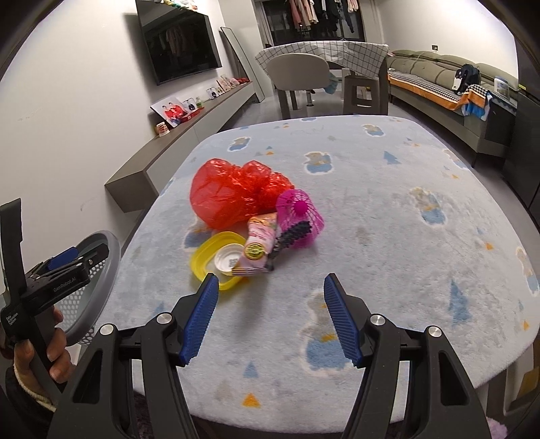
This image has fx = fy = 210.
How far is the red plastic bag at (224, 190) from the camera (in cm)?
29.7
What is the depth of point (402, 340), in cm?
6.4
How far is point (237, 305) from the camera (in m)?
0.211
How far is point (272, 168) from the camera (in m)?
0.387
